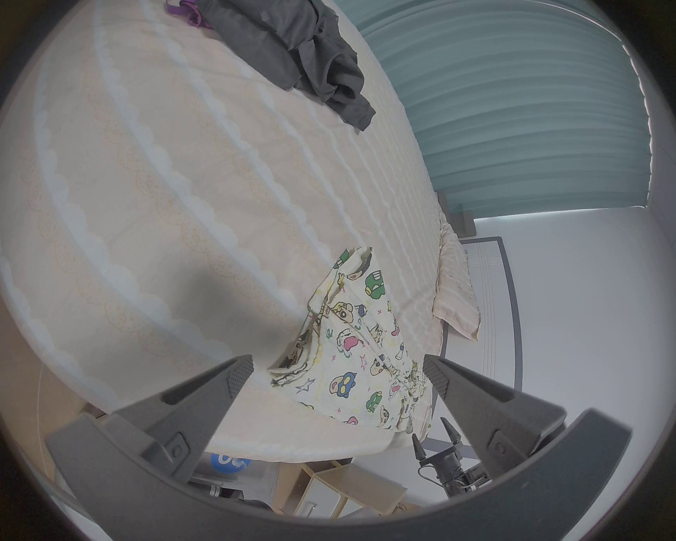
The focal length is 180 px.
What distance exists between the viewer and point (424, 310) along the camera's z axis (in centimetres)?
60.8

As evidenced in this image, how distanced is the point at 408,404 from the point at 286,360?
408mm

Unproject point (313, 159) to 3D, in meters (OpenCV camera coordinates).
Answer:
(-0.032, -0.150, 0.222)

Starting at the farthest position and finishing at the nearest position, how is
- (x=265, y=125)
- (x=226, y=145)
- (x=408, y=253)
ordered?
1. (x=408, y=253)
2. (x=265, y=125)
3. (x=226, y=145)

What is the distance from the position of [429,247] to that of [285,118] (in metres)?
0.728

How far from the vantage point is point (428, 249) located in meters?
0.725

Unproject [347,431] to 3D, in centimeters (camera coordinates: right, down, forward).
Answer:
(1.7, 26.3, 23.8)

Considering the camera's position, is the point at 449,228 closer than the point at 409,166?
No

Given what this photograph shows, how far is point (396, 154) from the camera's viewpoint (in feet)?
1.707

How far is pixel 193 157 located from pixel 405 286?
0.471 meters

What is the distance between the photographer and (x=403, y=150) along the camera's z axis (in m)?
0.608

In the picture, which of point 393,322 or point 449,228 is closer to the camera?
point 393,322

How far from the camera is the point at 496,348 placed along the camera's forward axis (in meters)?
0.743

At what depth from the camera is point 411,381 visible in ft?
1.313

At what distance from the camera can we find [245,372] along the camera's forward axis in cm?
8.2

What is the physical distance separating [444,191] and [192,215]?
6.033ft

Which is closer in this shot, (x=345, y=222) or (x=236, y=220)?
(x=236, y=220)

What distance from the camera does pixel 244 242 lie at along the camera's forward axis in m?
0.150

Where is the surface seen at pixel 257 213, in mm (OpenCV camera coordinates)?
(-75, -54, 161)

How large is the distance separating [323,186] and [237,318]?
192 millimetres

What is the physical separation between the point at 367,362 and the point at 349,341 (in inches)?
2.61

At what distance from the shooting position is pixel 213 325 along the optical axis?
12.4 cm

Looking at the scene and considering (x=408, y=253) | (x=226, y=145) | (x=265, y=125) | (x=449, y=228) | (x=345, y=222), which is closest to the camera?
(x=226, y=145)
